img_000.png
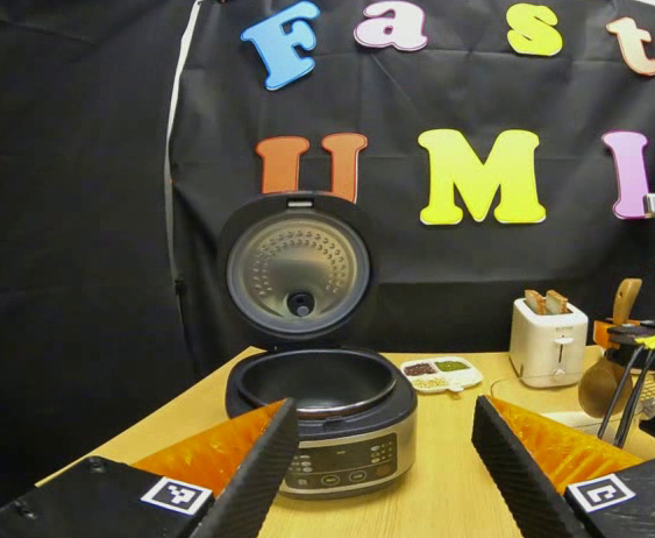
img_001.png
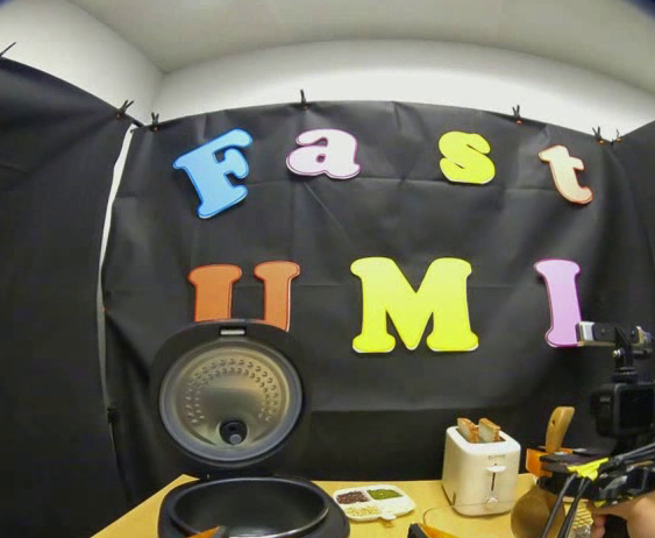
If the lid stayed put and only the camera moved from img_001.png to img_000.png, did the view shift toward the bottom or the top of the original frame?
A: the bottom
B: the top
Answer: A
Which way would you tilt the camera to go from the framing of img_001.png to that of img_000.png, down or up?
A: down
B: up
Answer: A
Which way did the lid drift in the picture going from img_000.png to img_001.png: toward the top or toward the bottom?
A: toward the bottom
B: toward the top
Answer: A
